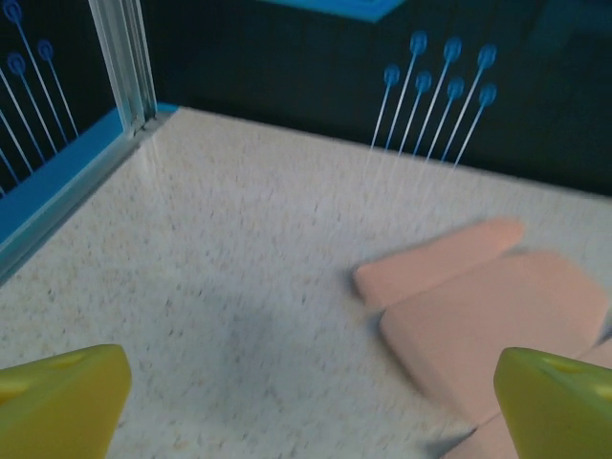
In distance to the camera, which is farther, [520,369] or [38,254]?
[38,254]

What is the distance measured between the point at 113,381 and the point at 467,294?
0.30 meters

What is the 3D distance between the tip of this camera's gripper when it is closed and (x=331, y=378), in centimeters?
17.8

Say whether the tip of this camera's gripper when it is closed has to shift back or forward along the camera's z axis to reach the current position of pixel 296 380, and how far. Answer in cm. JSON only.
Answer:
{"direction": "forward", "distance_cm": 15.9}

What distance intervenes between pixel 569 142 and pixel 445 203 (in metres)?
0.18

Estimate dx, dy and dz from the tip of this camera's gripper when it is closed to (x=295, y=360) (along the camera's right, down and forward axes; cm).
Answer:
(-0.9, 5.8, 17.0)

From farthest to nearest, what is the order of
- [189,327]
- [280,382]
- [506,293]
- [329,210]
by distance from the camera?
[329,210] → [506,293] → [189,327] → [280,382]

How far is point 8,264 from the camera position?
292 mm

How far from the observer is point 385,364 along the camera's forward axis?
0.27 metres

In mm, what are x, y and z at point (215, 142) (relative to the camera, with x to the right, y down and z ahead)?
(-106, -101, 439)

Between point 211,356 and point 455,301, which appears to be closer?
point 211,356

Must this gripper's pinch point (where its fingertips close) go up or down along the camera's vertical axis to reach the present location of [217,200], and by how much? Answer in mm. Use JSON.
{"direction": "up", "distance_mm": 63}

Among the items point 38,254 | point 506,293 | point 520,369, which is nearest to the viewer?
point 520,369

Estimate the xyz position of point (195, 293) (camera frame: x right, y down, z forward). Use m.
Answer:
(-0.086, 0.050, 0.291)

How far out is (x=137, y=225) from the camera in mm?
334

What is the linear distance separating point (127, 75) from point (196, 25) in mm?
109

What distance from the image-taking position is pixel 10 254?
0.986 feet

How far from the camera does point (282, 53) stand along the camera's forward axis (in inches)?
17.31

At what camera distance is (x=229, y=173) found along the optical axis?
0.40 metres

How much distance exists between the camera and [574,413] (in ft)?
0.22

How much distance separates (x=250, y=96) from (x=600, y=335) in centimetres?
44.9

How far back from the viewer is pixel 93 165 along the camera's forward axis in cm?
40.2

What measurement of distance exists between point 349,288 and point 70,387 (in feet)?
0.83

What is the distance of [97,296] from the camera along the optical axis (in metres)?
0.28

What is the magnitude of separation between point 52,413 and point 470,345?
0.937 feet

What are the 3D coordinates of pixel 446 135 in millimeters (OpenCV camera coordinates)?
(175, -117, 464)
